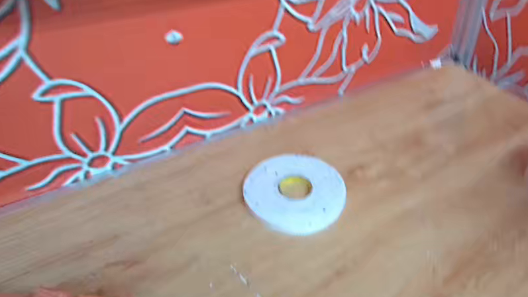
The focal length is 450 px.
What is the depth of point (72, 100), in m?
0.516
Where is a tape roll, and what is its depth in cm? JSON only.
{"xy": [295, 189], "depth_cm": 53.4}
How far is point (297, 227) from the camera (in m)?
0.490
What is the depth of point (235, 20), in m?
0.596
